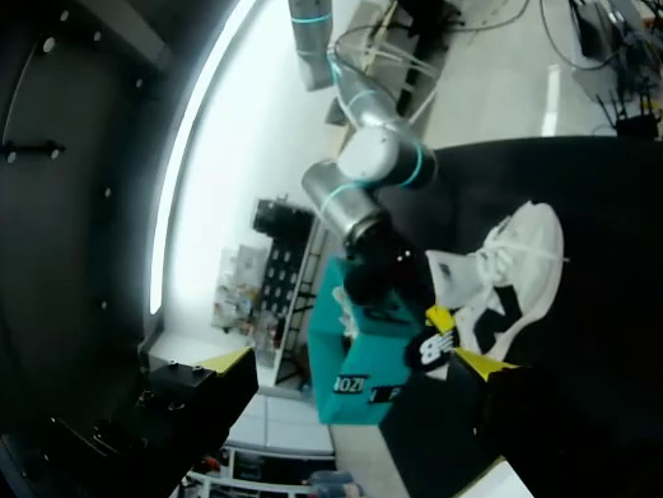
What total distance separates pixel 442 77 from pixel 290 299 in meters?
3.02

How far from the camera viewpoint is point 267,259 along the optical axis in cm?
290.9

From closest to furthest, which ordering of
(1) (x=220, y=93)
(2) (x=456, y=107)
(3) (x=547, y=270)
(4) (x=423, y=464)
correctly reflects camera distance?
1. (3) (x=547, y=270)
2. (4) (x=423, y=464)
3. (2) (x=456, y=107)
4. (1) (x=220, y=93)

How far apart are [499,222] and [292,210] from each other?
2520mm

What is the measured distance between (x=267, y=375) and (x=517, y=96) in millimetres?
4033

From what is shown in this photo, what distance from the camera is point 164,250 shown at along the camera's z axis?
3121mm

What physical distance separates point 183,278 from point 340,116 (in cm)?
284.0

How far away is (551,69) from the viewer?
897 millimetres

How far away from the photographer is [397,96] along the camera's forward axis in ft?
9.93

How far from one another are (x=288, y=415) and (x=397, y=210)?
3033mm

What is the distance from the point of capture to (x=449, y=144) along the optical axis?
195.8cm

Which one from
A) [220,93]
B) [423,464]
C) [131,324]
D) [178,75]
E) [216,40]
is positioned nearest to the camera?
[423,464]

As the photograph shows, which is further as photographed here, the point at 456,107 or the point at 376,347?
the point at 456,107

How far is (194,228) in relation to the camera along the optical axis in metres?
3.10

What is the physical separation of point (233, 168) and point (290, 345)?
2486mm

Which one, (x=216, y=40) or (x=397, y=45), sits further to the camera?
(x=397, y=45)

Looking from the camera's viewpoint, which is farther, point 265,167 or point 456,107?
point 265,167

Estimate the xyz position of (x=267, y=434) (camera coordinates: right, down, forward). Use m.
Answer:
(-0.760, 2.062, 2.427)

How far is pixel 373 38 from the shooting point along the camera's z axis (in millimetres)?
2666

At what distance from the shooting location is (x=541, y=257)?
9.56 inches

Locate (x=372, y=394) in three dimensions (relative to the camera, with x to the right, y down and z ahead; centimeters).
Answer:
(8.2, 31.3, 51.5)

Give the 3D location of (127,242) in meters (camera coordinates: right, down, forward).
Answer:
(-2.594, -0.088, 2.693)

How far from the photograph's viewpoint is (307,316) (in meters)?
3.61
